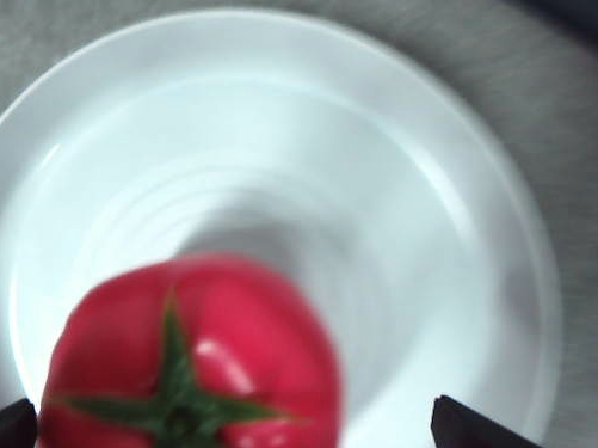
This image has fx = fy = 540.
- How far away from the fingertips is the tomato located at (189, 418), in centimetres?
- Around 2.7 centimetres to the tomato located at (189, 418).
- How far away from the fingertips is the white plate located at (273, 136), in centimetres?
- Around 8.9 centimetres to the white plate located at (273, 136).
